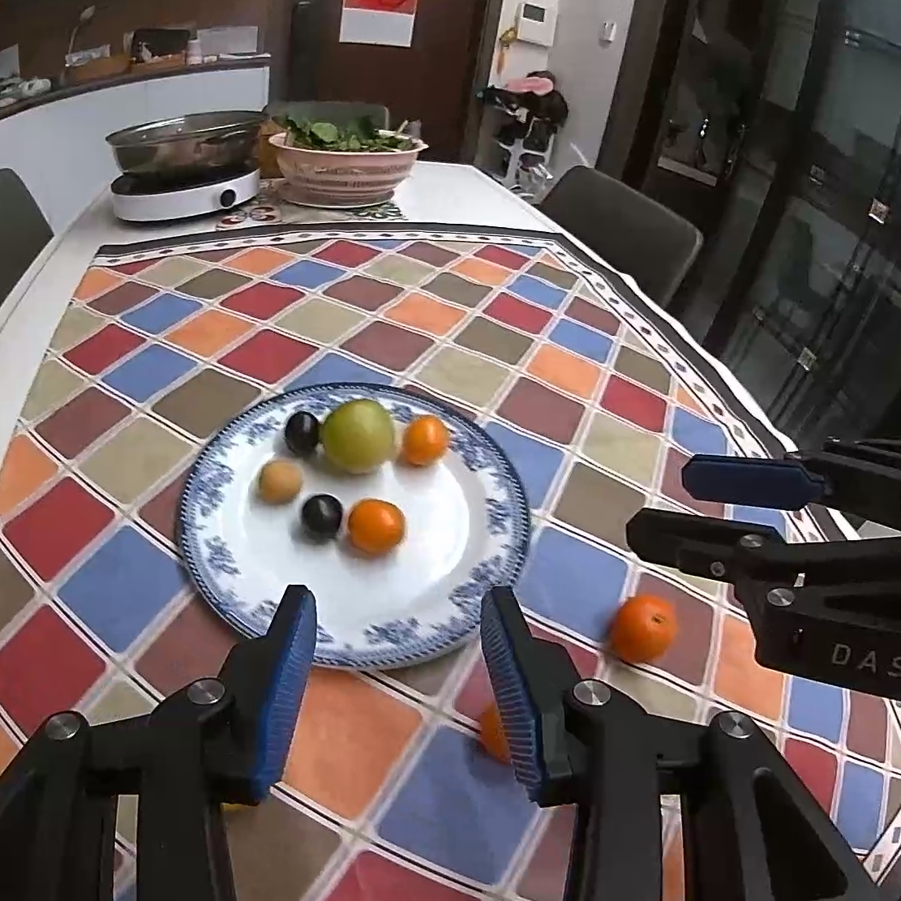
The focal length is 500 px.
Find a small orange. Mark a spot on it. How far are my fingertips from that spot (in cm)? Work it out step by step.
Where the fingertips would meet: pixel (397, 603), depth: about 13.1 cm
Small orange: pixel (425, 439), depth: about 32.7 cm
Forward = object depth - fingertip depth = 32.7 - 13.1 = 19.6 cm
Right of the fingertips: about 1.8 cm
Down from the fingertips: about -5.7 cm
Distance = sqrt(forward^2 + right^2 + down^2) = sqrt(19.6^2 + 1.8^2 + (-5.7)^2) = 20.5 cm
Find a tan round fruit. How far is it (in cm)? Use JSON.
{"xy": [281, 480], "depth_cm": 29.3}
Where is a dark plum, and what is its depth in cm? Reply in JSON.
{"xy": [303, 434], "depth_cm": 32.1}
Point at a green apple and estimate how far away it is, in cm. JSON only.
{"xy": [358, 435], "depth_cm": 30.3}
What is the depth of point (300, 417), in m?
0.323
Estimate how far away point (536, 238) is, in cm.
71.9
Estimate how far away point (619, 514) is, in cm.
33.7
